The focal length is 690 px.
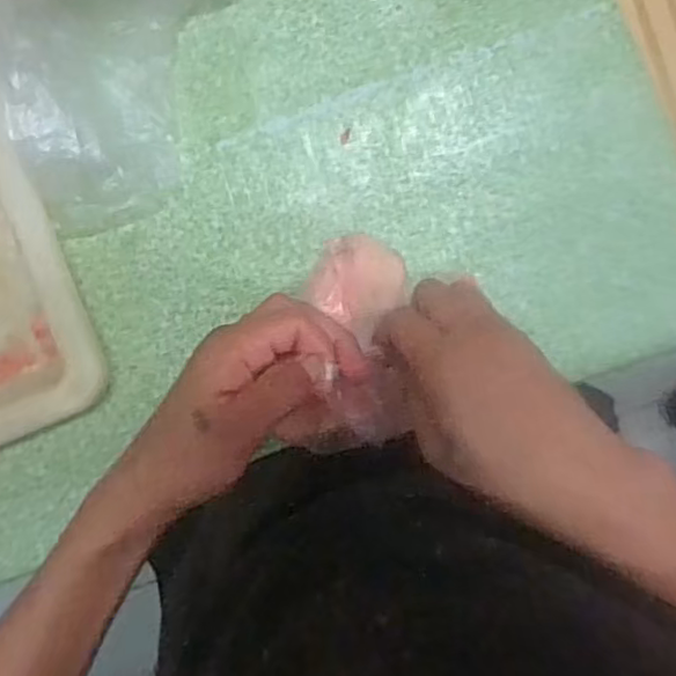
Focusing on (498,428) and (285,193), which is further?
(285,193)

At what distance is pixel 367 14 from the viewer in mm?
600

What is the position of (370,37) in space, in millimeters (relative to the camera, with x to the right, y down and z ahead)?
(30, -278, 602)

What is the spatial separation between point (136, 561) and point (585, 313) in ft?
1.445

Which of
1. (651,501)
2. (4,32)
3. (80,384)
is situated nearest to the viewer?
(651,501)

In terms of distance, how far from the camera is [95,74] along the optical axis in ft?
1.839

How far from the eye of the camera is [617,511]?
336mm

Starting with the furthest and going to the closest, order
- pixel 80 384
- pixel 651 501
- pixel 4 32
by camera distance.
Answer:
pixel 80 384
pixel 4 32
pixel 651 501

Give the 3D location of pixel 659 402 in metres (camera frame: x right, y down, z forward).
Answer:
(0.608, 0.103, 1.429)

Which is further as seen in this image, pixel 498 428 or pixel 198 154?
pixel 198 154

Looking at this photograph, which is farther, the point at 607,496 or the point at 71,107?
the point at 71,107

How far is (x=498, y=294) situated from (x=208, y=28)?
14.33 inches

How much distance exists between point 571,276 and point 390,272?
264mm

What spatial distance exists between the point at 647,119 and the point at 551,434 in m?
0.408

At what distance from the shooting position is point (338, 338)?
38.4 cm

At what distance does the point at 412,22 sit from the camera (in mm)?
601

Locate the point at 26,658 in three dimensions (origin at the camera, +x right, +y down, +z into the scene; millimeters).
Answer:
(-142, 138, 351)

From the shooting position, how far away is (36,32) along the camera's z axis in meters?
0.514

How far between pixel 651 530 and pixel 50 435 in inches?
20.10

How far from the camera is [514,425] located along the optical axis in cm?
34.1

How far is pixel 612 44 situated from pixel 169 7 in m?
0.405

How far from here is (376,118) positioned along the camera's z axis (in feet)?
2.000

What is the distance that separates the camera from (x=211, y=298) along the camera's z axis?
637mm
